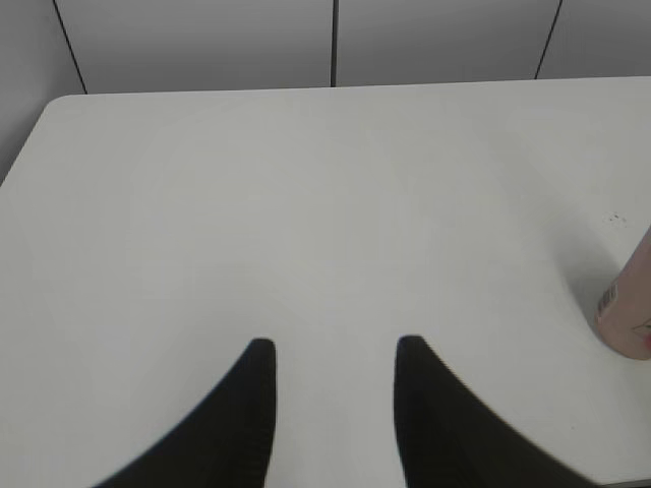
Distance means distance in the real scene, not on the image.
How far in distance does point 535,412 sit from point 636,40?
2.309ft

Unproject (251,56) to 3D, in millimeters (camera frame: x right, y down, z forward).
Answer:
(-114, -265, 779)

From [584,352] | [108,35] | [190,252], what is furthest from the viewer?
[108,35]

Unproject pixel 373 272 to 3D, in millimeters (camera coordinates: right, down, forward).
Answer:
(47, 44, 481)

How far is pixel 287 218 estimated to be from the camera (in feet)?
1.756

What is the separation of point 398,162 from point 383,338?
0.832 feet

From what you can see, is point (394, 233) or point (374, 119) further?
point (374, 119)

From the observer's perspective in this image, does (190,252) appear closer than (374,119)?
Yes

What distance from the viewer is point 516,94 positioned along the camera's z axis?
2.391ft

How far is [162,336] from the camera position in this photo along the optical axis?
1.401 ft

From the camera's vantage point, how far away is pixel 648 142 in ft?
2.108

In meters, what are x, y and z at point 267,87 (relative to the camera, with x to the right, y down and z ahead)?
(-0.095, -0.227, 0.817)

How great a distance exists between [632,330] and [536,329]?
0.071 metres

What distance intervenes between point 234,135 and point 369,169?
0.601ft

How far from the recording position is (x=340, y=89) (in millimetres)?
732

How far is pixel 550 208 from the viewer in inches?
21.64

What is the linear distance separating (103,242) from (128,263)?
0.143 feet

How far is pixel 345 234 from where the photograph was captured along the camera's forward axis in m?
0.518

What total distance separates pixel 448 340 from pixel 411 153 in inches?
10.67

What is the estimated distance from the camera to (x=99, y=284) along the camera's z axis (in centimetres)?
46.7

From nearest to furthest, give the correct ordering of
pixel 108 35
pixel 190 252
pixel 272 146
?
1. pixel 190 252
2. pixel 272 146
3. pixel 108 35

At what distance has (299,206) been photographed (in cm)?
54.7

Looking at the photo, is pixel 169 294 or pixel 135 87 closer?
pixel 169 294
